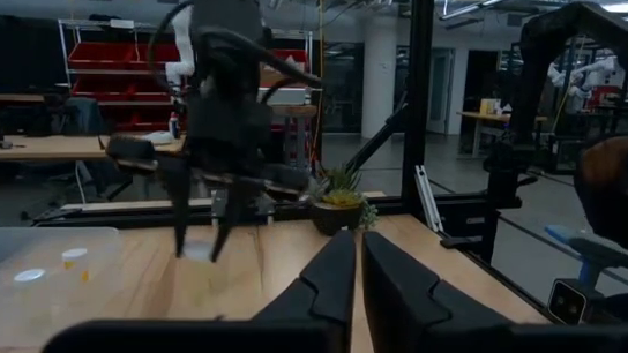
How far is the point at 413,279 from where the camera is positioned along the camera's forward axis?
0.238 ft

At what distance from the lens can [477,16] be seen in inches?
201.28

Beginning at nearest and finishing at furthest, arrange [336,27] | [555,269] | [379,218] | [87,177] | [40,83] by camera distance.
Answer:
[379,218], [555,269], [87,177], [40,83], [336,27]

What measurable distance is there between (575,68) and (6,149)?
526.3 centimetres

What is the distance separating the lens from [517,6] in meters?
5.076

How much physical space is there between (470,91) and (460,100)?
0.612 feet

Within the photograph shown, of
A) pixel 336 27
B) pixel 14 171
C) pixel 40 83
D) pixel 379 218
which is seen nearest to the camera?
pixel 379 218

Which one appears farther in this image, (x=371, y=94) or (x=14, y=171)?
(x=371, y=94)

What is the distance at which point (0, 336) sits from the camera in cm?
40.4

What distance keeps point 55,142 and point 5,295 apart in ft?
7.684

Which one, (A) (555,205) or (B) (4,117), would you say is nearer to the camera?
(B) (4,117)

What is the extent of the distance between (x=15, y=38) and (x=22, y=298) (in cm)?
513.6

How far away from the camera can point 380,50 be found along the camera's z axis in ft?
17.113

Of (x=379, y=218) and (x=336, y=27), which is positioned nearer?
(x=379, y=218)

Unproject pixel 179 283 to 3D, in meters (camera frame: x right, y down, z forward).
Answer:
(-0.187, 0.149, 0.522)

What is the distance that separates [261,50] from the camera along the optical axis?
0.326 m

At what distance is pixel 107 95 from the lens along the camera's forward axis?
4.062 metres

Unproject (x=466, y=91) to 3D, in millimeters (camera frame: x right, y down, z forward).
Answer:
(2157, -1193, 5197)

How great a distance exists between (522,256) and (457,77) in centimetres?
323.1

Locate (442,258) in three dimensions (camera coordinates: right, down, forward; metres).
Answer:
(0.214, 0.137, 0.606)

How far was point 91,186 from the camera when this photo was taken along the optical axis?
3021 millimetres

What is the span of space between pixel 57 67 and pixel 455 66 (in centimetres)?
497.2

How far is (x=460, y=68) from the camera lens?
517.6cm
